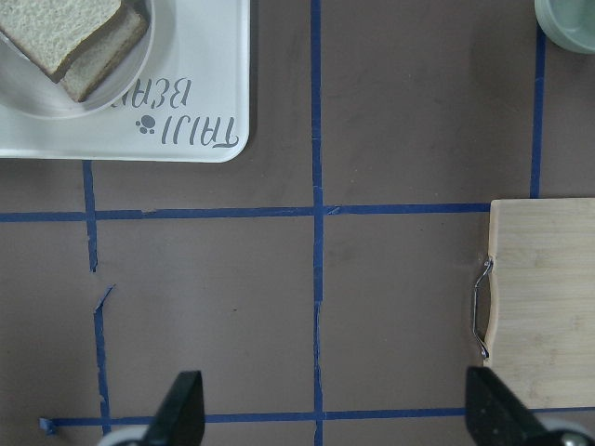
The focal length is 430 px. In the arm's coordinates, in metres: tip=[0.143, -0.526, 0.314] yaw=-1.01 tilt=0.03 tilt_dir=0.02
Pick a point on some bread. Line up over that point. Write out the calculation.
Bread: at (50, 30)
Spot straight below the gripper: (307, 256)
Gap right in the picture ≈ -0.225 m
Gap up in the picture ≈ 0.218 m
Picture right, in the arm's axes = (cos(yaw), sin(yaw)) = (cos(-1.01), sin(-1.01)) = (0.532, -0.847)
Picture up, in the arm's axes = (-sin(yaw), cos(yaw)) = (0.847, 0.532)
Move = gap right · picture right + gap up · picture up = -0.225 · (0.532, -0.847) + 0.218 · (0.847, 0.532) = (0.065, 0.307) m
New position = tip + move = (0.143, -0.526) + (0.065, 0.307) = (0.208, -0.219) m
Distance to move = √(0.065² + 0.307²) = 0.314 m
Lined up to begin with (within 0.02 m)? 0.314 ≥ 0.02, so no
